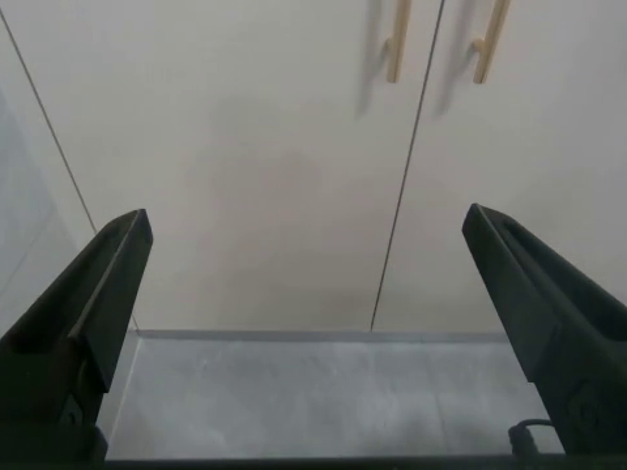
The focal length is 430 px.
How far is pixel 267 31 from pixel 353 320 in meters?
0.474

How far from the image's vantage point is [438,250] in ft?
1.989

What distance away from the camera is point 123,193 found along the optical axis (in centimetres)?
50.9

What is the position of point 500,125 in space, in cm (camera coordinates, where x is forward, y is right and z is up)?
(47.2, 19.9, 11.7)

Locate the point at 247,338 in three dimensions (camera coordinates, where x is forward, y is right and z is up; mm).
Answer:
(825, -131, -203)

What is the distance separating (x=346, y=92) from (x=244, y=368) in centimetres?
55.4

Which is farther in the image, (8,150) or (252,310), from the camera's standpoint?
(252,310)

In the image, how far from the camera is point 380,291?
665 millimetres

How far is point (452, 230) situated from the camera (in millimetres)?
581

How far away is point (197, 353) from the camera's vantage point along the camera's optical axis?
807 millimetres

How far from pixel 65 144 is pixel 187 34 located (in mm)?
197

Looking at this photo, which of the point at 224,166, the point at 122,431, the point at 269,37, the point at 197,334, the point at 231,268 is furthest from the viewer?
the point at 197,334

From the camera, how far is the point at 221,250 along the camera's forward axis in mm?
585

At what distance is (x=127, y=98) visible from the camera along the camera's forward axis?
42.6 centimetres

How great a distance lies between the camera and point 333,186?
1.697 ft

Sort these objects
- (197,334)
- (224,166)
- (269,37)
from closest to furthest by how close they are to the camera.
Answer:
(269,37)
(224,166)
(197,334)

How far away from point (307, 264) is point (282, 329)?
0.167 metres

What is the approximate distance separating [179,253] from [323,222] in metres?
0.207

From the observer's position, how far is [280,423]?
0.723 meters

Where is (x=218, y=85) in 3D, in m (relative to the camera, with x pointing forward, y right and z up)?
(0.421, -0.096, 0.150)

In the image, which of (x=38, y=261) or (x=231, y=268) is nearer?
(x=38, y=261)

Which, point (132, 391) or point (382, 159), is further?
point (132, 391)

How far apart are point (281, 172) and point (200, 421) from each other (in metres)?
0.478
